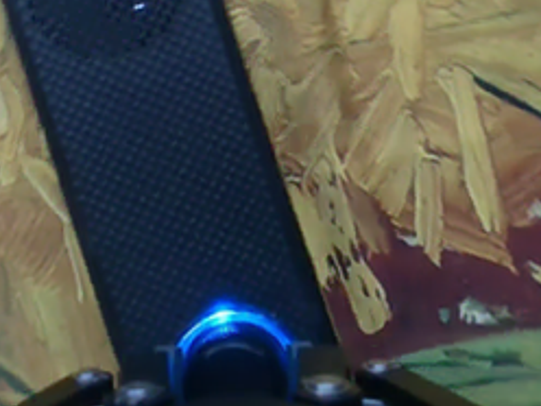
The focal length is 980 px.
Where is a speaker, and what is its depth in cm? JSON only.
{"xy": [188, 234], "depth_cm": 26.5}
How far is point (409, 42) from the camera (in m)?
0.328
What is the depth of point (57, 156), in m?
0.264
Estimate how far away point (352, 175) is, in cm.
32.3
